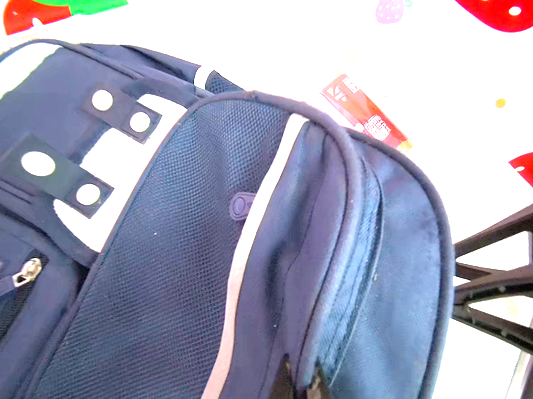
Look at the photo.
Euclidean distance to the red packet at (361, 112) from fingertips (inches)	15.0
